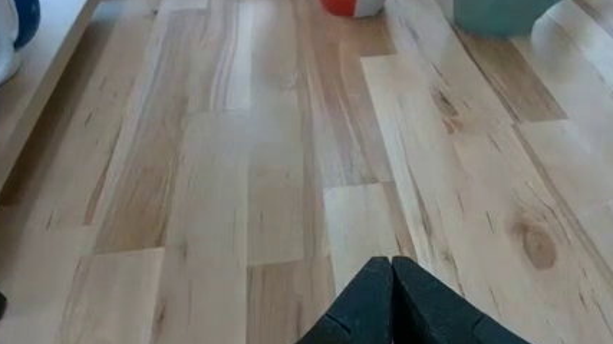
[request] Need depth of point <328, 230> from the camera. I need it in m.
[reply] 0.253 m.
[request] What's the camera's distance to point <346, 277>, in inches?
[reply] 9.1 in.
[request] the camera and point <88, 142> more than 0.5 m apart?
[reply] No.
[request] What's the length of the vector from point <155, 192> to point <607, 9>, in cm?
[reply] 43.0 cm.
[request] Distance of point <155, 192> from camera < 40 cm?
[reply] Yes.
